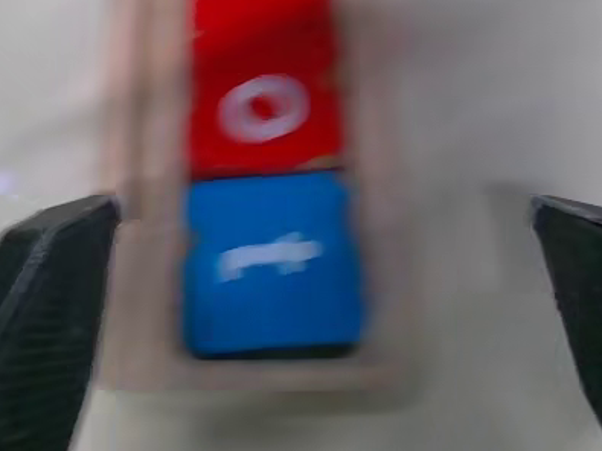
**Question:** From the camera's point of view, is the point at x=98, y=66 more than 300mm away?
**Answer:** no

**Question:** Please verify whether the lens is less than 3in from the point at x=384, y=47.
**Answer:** no

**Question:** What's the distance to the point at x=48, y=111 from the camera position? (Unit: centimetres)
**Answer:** 12.6cm

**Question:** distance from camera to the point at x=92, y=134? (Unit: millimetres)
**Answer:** 124mm

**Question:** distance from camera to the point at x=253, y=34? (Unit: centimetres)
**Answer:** 12.6cm

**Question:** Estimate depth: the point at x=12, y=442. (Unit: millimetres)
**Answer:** 63mm

